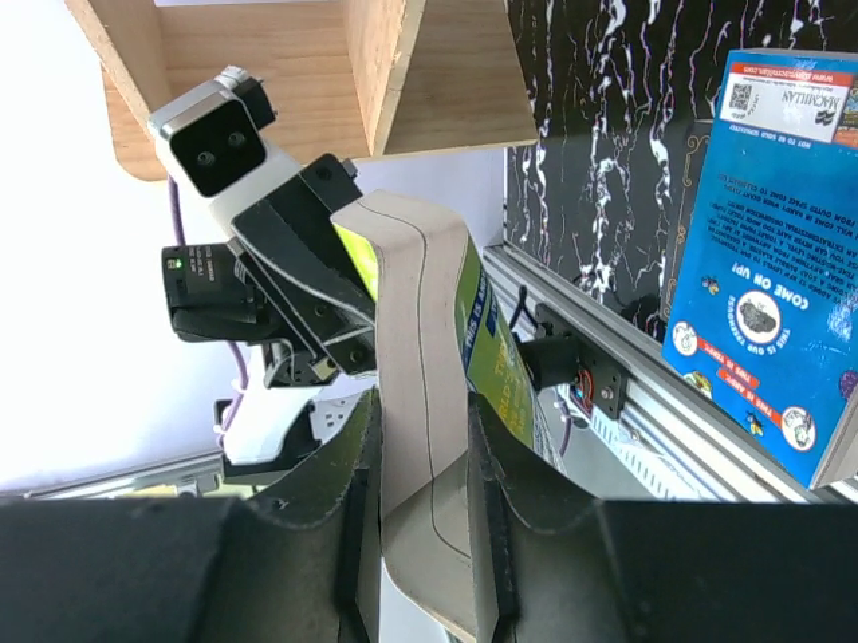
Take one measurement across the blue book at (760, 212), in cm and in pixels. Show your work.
Real span ≈ 21.0 cm
Edge pixels: (760, 50), (760, 444)
Span in the image = 444 − 50 = 394 px
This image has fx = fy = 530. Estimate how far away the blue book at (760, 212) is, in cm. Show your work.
Depth = focal length × real span / span in the image = 530 × 21.0 / 394 = 28.2 cm
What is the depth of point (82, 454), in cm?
86.0
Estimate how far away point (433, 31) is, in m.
0.641
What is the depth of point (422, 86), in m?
0.626
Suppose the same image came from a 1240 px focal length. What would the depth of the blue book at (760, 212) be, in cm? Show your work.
Depth = focal length × real span / span in the image = 1240 × 21.0 / 394 = 66.1 cm
